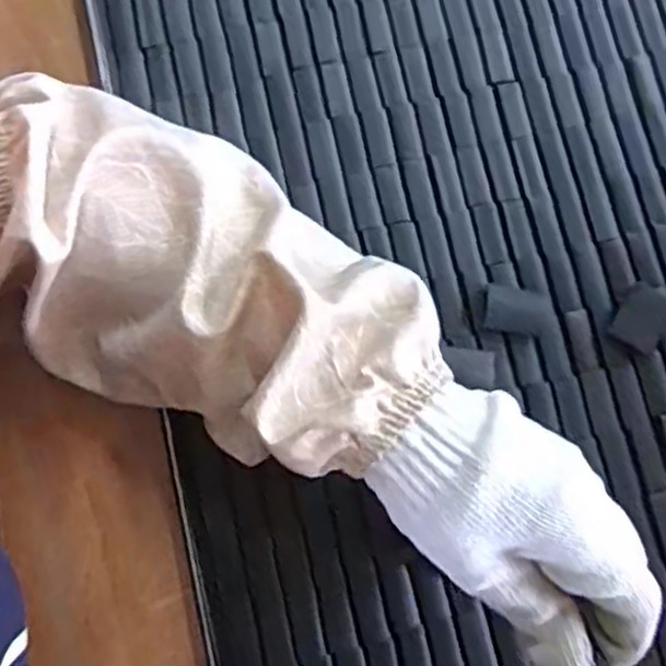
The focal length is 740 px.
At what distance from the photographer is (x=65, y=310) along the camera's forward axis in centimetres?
33.1

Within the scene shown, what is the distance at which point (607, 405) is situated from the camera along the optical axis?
1.253 ft

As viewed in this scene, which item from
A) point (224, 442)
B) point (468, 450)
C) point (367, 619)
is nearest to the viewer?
point (468, 450)

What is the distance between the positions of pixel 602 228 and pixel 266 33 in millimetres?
208

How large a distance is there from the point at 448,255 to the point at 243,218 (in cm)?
11.6

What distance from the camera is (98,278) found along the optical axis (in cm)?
30.9

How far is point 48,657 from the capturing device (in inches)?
14.52

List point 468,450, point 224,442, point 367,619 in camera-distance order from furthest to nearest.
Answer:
1. point 367,619
2. point 224,442
3. point 468,450

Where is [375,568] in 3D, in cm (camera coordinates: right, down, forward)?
(2.0, 11.1, 37.1)

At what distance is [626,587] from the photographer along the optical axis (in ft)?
0.923

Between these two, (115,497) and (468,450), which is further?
(115,497)

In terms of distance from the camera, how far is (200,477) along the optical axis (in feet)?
1.237

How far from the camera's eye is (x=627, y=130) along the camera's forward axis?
1.276ft

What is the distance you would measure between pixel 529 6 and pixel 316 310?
23.6 cm

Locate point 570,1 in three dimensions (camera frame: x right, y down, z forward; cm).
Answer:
(13.2, -18.4, 39.3)

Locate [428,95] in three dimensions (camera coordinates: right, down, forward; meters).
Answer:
(0.052, -0.129, 0.387)

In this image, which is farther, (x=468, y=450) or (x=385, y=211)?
(x=385, y=211)

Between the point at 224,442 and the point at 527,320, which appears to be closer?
the point at 224,442

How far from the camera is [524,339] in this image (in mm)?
378

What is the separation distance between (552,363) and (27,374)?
26.9 centimetres

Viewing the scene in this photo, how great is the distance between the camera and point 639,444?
381mm

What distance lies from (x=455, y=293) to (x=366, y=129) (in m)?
0.098

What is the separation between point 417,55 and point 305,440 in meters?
0.226
